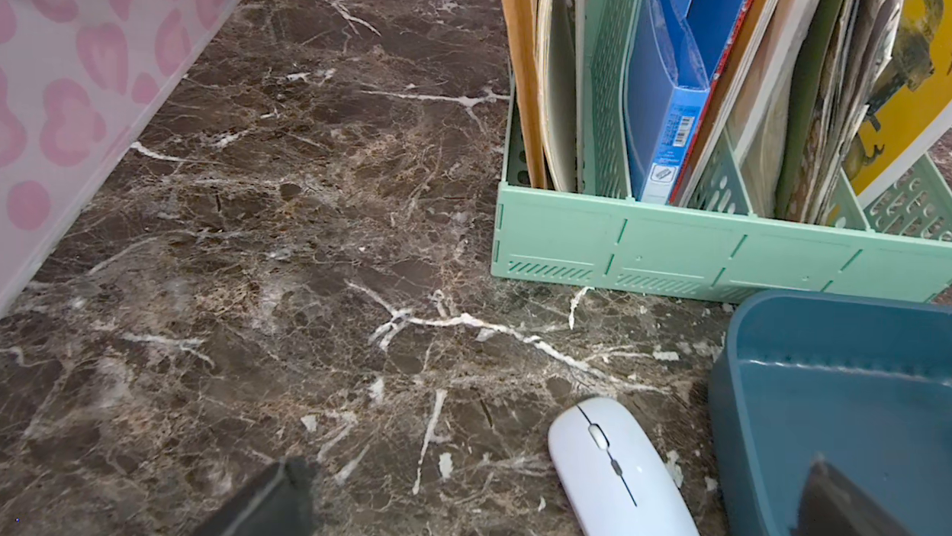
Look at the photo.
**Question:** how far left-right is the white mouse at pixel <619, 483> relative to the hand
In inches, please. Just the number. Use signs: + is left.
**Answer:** -1.5

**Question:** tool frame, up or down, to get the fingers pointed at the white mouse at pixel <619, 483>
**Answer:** down

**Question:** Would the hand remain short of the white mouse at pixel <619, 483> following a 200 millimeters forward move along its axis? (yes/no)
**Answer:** No.

